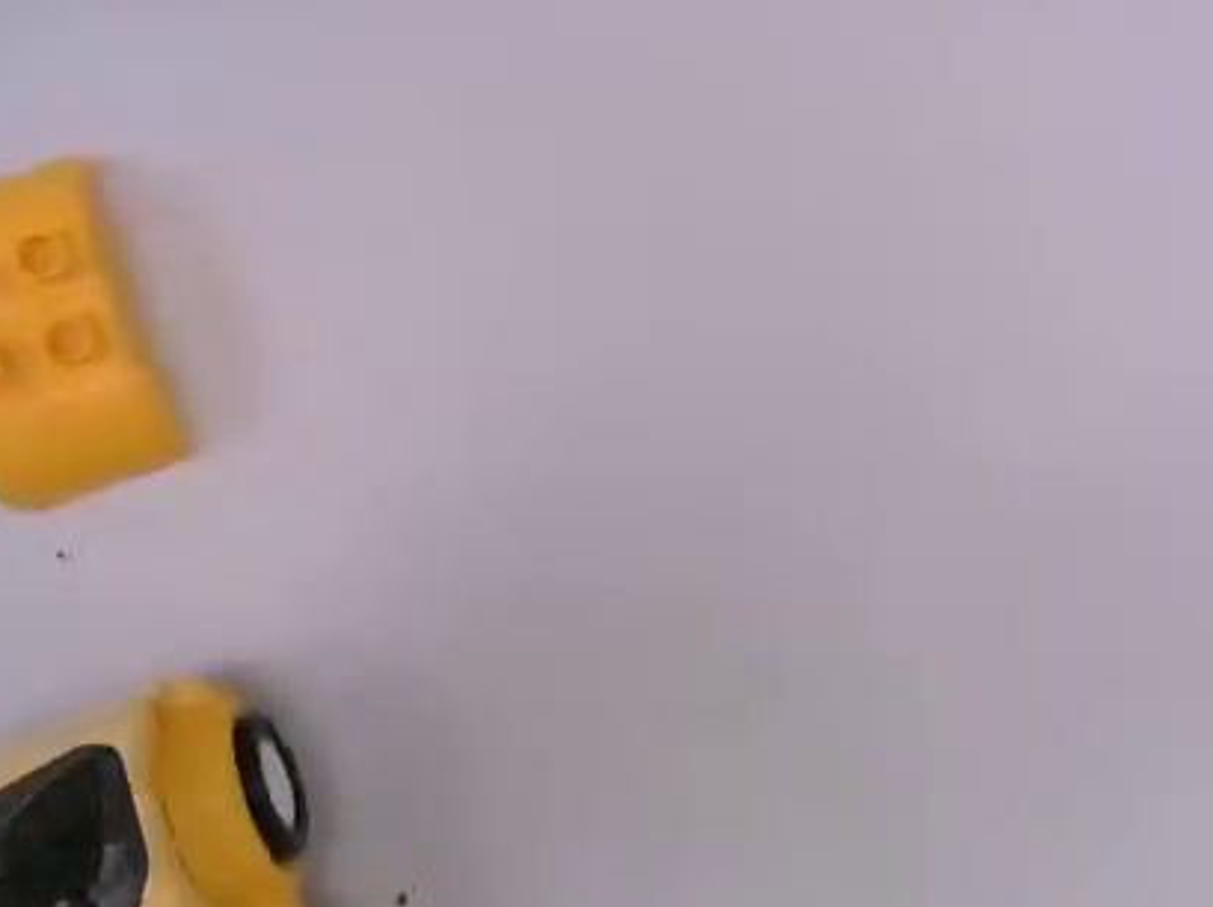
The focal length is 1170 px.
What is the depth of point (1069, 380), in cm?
24.7
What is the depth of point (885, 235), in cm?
24.4
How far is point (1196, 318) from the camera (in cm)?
25.2
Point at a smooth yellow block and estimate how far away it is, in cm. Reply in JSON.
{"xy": [60, 404], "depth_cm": 19.8}
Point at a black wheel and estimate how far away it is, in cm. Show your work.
Location: (265, 760)
Edge pixels: (254, 714), (290, 857)
Size in pixels = √((290 - 254)² + (857 - 714)²) = 147 px
Physical size ≈ 2.5 cm
Depth = focal length × physical size / size in pixels = 1170 × 2.5 / 147 = 19.9 cm
